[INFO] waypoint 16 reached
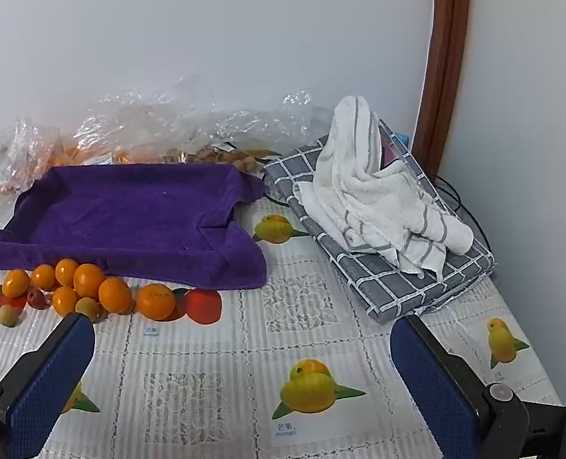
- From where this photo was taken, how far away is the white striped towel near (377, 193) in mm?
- About 418 mm.
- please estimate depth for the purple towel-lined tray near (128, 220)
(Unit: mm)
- About 464 mm.
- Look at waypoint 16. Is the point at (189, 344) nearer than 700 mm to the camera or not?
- Yes.
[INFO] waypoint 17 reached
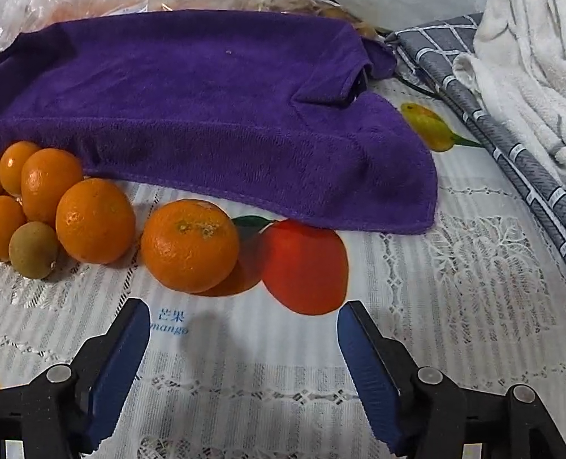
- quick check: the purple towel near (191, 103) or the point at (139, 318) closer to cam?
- The point at (139, 318).
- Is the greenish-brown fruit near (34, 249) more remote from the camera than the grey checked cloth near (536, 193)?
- No.
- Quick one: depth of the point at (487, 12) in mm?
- About 272 mm.
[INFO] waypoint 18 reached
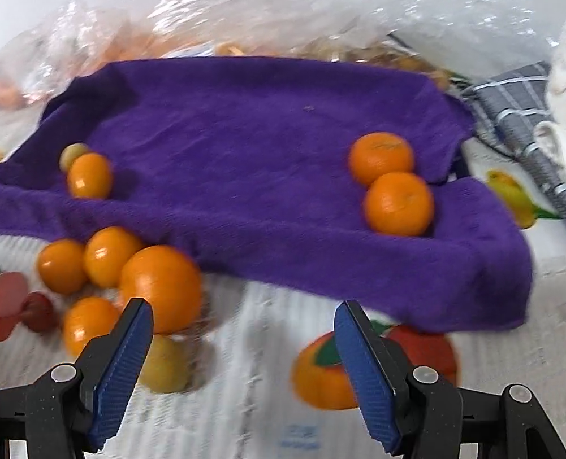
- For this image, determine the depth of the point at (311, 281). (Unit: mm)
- About 175 mm.
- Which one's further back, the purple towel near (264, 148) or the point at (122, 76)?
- The point at (122, 76).
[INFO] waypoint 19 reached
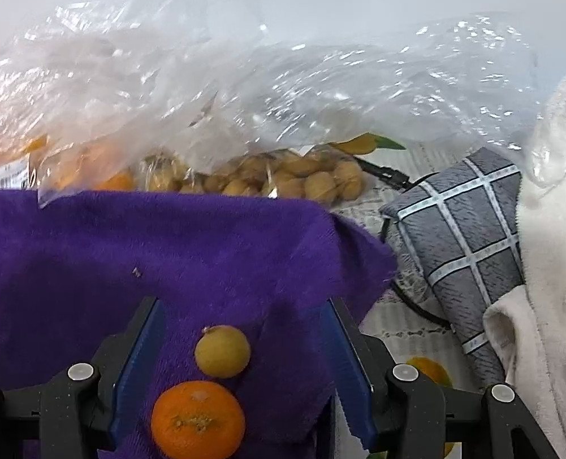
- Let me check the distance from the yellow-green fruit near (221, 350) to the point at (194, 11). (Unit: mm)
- About 185 mm.
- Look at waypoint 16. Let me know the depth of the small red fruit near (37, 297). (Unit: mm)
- About 324 mm.
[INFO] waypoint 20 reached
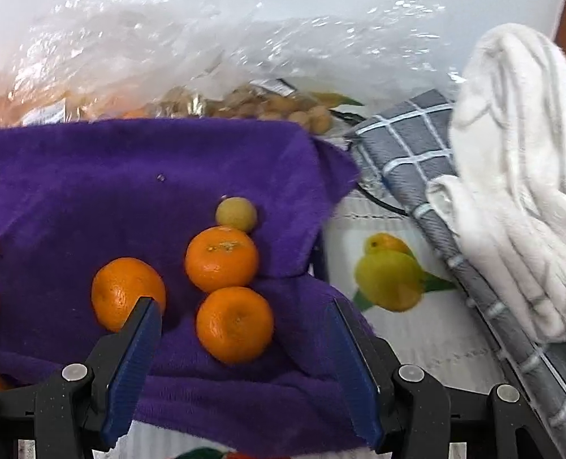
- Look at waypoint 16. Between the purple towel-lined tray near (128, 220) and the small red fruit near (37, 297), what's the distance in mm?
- About 179 mm.
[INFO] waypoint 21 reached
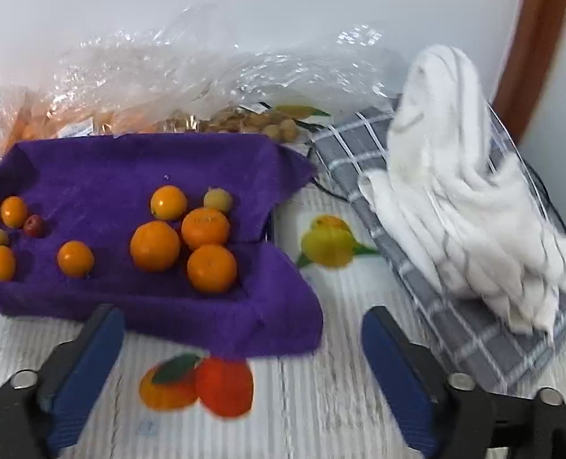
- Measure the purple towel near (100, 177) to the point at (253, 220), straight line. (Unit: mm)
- About 194 mm.
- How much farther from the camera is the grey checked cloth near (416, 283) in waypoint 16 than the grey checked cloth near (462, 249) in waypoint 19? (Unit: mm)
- 209 mm.
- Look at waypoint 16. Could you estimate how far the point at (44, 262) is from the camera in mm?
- About 365 mm.
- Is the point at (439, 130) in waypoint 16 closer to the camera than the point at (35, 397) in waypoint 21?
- No.
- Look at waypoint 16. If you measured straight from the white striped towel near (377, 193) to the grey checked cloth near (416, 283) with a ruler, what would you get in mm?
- About 120 mm.
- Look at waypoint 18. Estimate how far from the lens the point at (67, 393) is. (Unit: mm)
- About 62 mm.
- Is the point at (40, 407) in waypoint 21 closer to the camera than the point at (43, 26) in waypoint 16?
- Yes.
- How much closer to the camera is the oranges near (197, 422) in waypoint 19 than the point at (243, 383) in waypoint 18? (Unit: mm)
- 26 mm.
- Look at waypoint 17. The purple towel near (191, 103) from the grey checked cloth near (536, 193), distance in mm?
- About 248 mm.
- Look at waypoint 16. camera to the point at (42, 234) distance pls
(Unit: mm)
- About 422 mm.
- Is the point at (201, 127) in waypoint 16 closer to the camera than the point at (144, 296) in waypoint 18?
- No.
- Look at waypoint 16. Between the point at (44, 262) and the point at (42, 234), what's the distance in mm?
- About 83 mm.
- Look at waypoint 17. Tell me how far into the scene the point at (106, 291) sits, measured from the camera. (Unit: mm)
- About 142 mm.
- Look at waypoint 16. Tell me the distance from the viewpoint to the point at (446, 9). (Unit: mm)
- About 503 mm.
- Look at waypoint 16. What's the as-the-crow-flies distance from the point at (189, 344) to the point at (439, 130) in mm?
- About 616 mm.
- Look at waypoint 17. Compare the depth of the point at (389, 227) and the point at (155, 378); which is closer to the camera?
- The point at (155, 378).
